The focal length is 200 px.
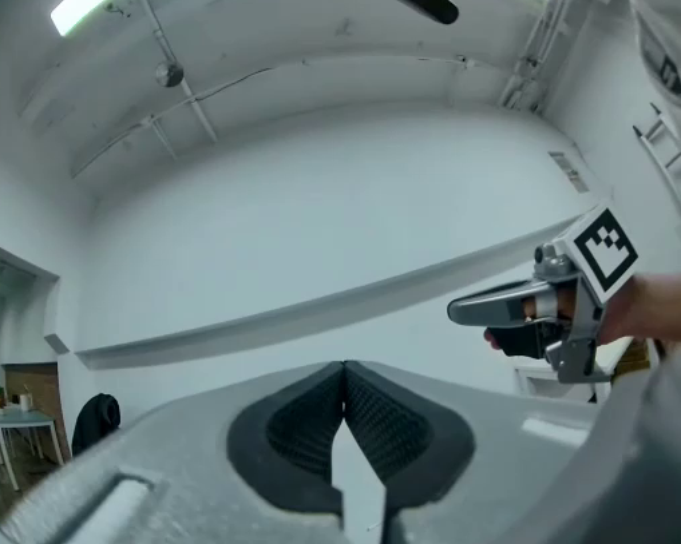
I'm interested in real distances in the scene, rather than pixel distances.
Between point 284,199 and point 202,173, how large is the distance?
0.831 meters

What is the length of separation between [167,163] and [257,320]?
176.7cm

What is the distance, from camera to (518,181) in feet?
3.968

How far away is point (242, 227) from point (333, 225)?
1.799 feet

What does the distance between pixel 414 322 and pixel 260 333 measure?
86.5cm

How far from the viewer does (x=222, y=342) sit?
1.064 metres

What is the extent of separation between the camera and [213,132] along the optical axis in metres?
1.359

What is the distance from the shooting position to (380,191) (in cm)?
117.3

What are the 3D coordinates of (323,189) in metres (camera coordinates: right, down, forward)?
(-0.109, -0.517, 1.194)

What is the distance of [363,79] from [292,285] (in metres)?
1.796

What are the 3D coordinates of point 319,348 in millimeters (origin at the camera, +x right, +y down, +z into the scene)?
(-115, 410, 1043)

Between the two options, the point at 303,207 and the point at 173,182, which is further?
the point at 173,182

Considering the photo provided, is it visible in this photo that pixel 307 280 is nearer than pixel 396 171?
Yes

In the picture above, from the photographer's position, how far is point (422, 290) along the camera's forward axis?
3.676 feet

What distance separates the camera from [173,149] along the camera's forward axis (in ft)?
4.458

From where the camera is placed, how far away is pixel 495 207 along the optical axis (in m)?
1.121

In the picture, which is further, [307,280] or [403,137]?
[403,137]

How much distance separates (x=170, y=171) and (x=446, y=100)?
277.2cm

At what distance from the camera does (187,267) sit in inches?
41.52

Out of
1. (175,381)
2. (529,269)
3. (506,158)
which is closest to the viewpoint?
(175,381)

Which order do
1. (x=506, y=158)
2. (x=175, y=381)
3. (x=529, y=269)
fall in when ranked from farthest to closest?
(x=506, y=158) > (x=529, y=269) > (x=175, y=381)

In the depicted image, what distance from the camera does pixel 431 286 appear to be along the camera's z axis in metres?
1.126

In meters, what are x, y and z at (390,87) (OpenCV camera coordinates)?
(0.447, -1.680, 1.407)
